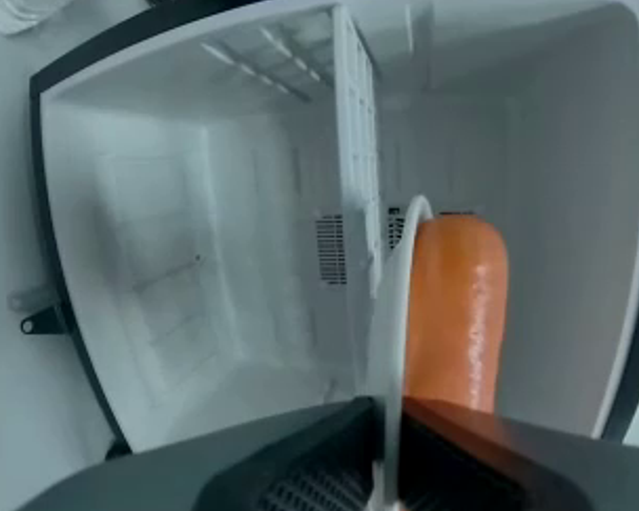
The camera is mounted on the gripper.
Compare the depth of the food @ <455, 310> and the point at <524, 263>; which is closer to the camera?
Closer: the food @ <455, 310>
Judging from the image, how far is the food @ <455, 310> from the plate @ <389, 335>? [inches]
Approximately 1.1 in.
What distance separates the plate @ <389, 335> from the camera? [inches]
4.2 in, roughly.
Is it more than 19 in from the camera to the point at <137, 223>?
no
Give me the range from the camera to the point at <623, 146>. [inches]
4.4 in.
